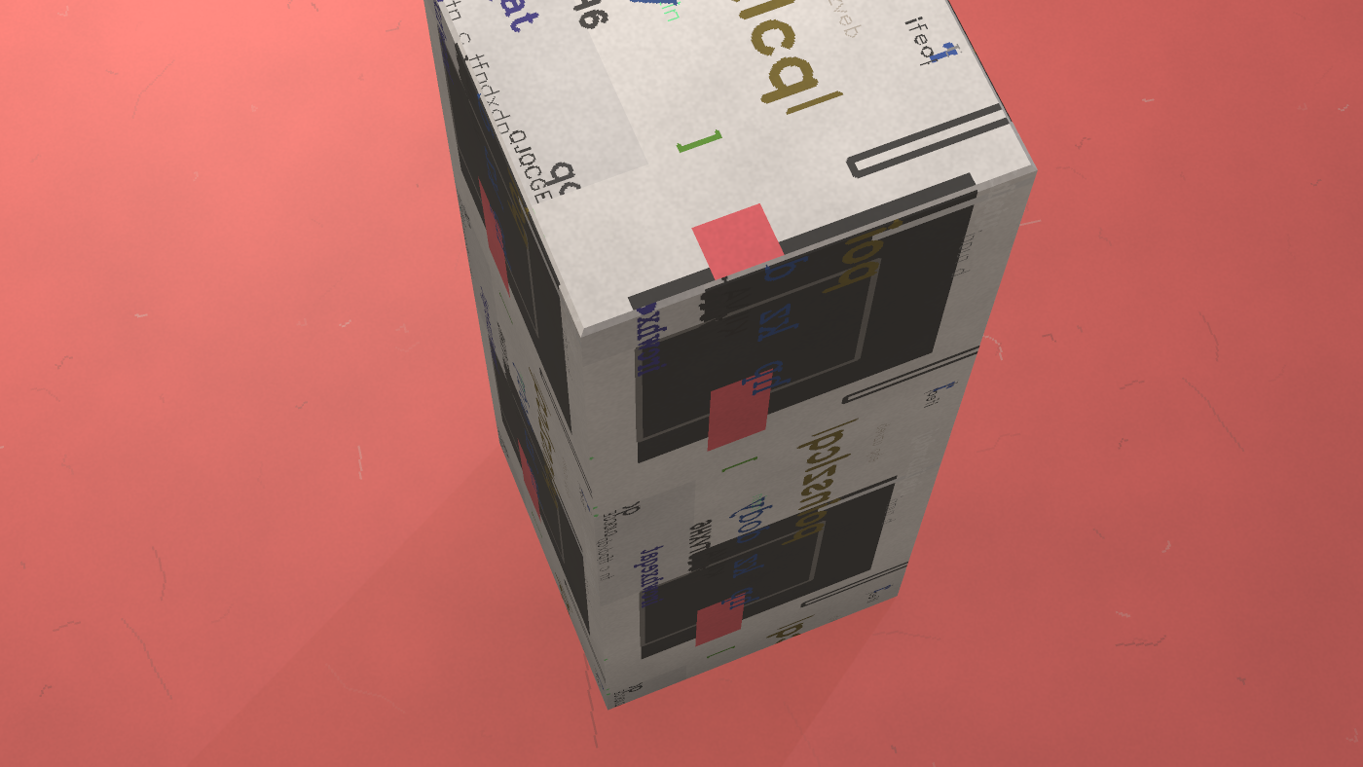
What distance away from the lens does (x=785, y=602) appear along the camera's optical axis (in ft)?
1.571

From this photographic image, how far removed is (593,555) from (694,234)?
10.3 centimetres

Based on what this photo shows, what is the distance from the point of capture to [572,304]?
315 millimetres

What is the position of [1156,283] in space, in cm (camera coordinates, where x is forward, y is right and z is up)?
(54.3, 11.2, 2.4)

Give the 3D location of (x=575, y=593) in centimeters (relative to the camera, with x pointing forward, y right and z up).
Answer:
(47.1, -2.2, -4.3)

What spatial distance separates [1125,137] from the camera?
55.8 cm

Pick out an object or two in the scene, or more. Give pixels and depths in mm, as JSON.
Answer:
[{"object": "box", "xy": [724, 297], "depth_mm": 321}]

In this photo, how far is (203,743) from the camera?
0.498 m

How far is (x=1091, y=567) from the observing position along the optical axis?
51.6 centimetres

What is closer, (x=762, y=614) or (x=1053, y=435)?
(x=762, y=614)

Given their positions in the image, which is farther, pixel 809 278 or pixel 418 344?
pixel 418 344

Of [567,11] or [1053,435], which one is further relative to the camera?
[1053,435]

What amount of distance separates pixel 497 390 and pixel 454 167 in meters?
0.090

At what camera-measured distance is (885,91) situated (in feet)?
1.078

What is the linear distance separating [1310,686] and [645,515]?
0.188 metres

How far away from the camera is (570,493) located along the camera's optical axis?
1.338 ft

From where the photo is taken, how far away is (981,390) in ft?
1.745

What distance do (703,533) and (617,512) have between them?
3.3 cm
